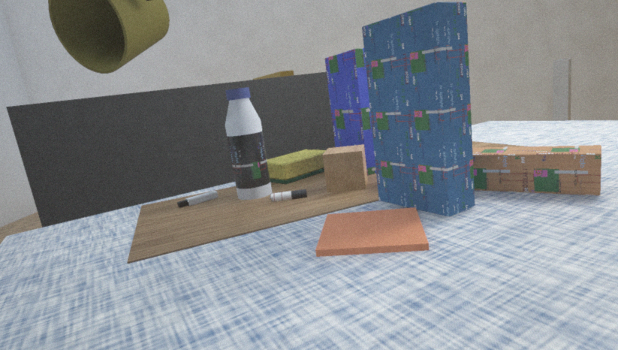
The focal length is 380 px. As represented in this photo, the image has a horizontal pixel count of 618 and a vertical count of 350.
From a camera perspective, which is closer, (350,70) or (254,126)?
(254,126)

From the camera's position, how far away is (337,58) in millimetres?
548

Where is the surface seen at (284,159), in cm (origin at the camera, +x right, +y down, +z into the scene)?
(-3.7, -2.4, 58.2)

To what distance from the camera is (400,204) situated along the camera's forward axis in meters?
0.388

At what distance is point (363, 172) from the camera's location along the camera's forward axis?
463 millimetres

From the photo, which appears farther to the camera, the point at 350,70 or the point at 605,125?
the point at 605,125

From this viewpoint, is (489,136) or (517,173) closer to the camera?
(517,173)

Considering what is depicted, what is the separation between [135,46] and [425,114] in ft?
0.927

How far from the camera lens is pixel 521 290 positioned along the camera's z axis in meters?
0.218

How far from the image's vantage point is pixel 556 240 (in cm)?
27.2

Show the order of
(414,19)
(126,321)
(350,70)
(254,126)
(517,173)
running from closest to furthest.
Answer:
(126,321)
(414,19)
(517,173)
(254,126)
(350,70)

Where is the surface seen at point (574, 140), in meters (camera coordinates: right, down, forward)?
(0.412, -0.053, 0.586)

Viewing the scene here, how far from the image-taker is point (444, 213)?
343 millimetres

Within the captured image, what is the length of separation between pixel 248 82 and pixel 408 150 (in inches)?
27.77

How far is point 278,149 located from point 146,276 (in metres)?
0.762

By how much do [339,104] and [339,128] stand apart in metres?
0.037

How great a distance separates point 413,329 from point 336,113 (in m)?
0.426

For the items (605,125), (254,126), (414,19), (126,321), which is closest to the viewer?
(126,321)

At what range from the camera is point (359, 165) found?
0.462 metres

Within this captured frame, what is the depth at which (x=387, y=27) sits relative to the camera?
1.147 ft

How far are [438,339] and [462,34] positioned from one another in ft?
0.824

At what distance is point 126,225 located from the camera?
46.0 cm

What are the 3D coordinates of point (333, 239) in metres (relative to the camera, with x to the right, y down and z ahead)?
(0.021, 0.053, 0.316)
